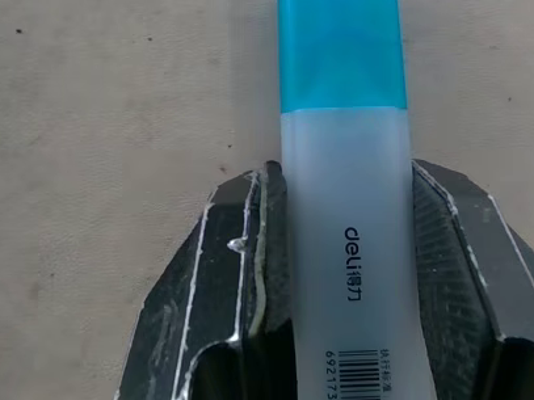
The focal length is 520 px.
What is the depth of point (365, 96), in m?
0.094
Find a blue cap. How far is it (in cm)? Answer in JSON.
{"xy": [340, 55], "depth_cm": 9.6}
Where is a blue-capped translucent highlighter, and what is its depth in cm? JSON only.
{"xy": [361, 357], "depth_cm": 8.4}
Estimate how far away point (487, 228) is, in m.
0.070
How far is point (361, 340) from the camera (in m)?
0.085
